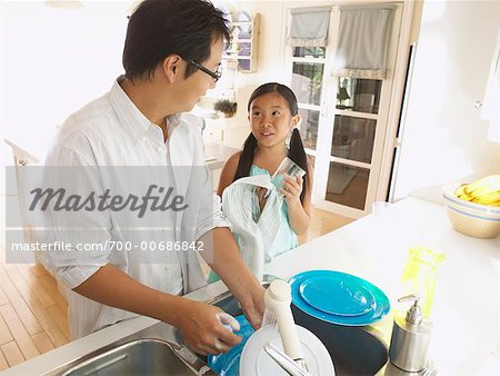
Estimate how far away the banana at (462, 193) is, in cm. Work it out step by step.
Edges: (465, 183), (465, 200)
Real span: about 7.0 cm
Span in the image = 200 - 183 = 17 px
Focal length: about 380 px
Depth = focal length * real span / span in the image = 380 * 7.0 / 17 = 156.5 cm
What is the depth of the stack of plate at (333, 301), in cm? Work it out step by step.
Edges: (288, 282), (390, 306)
Real span: about 27.2 cm
Span in the image = sqrt((390 - 288)^2 + (306 - 282)^2) = 105 px
Depth = focal length * real span / span in the image = 380 * 27.2 / 105 = 98.4 cm
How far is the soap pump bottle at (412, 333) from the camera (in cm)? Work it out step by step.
Edges: (416, 295), (406, 372)
Real span: about 15.3 cm
Span in the image = sqrt((416 - 406)^2 + (372 - 295)^2) = 78 px
Depth = focal length * real span / span in the image = 380 * 15.3 / 78 = 74.5 cm
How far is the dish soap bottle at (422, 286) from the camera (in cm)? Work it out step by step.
Edges: (440, 252), (425, 317)
Real span: about 16.5 cm
Span in the image = sqrt((440 - 425)^2 + (317 - 252)^2) = 67 px
Depth = focal length * real span / span in the image = 380 * 16.5 / 67 = 93.6 cm
